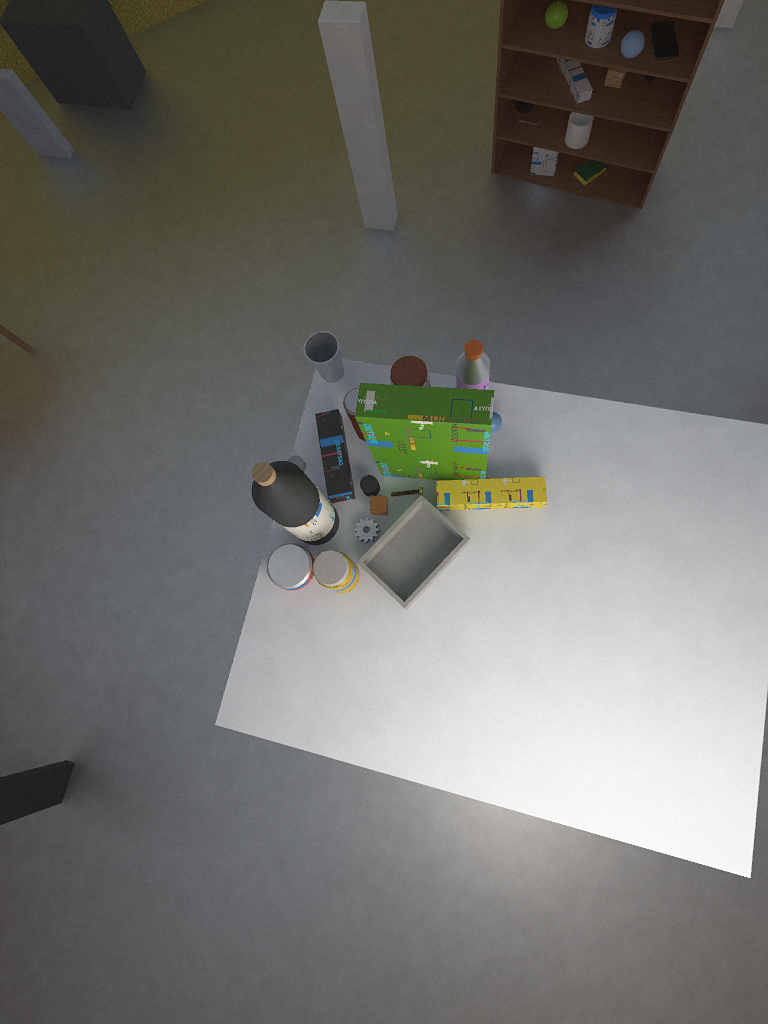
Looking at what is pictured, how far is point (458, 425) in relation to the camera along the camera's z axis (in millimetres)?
823

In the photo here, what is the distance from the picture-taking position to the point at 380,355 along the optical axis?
221.5 cm

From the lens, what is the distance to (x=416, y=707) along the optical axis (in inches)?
39.37

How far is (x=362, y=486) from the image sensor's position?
1.079 meters

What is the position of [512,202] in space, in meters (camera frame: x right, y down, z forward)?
(0.509, -1.227, 2.302)

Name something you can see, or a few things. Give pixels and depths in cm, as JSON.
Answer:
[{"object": "bottle", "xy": [294, 502], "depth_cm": 86.1}, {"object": "gear", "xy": [367, 525], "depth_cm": 107.6}]

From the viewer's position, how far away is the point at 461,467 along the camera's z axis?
100.3cm

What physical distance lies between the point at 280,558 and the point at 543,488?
1.604 ft

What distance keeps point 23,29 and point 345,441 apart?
2684 millimetres

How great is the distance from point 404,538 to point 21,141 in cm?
301.0

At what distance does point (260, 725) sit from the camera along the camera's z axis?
40.45 inches

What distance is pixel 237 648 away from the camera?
1066 mm

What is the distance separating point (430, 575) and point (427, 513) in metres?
0.126

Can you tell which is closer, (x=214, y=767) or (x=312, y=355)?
(x=312, y=355)

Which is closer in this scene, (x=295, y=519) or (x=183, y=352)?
(x=295, y=519)

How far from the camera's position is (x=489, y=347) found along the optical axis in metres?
2.163

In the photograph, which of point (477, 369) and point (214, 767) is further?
point (214, 767)

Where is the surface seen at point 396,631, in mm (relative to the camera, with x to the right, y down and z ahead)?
(22, 213, 1036)
